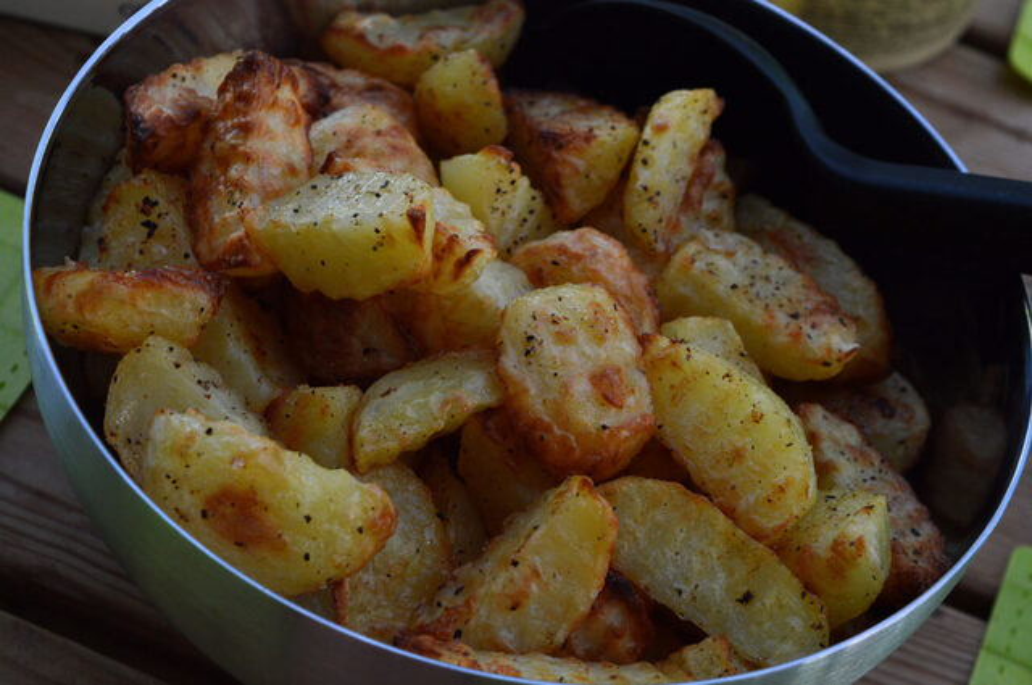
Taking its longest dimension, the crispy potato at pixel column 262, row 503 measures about 6.0cm.
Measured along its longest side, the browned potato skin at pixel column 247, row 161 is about 6.0cm.
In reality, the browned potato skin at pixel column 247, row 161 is 3.0cm wide.
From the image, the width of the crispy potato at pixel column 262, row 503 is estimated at 3.0cm.
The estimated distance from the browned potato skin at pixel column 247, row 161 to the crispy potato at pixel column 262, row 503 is 11.0cm.
